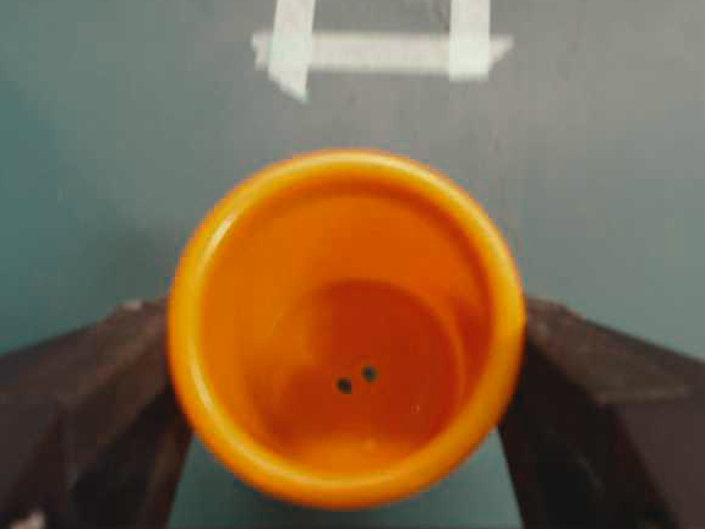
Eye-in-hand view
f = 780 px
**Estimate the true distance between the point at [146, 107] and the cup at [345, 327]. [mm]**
Around 93mm.

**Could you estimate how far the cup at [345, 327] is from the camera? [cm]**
Estimated at 15.8cm.

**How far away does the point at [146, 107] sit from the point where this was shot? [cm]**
20.9cm from the camera.

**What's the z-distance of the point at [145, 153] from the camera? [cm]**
It's about 20.3cm away.

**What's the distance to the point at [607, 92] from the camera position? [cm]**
20.5cm from the camera.

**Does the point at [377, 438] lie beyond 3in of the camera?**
yes

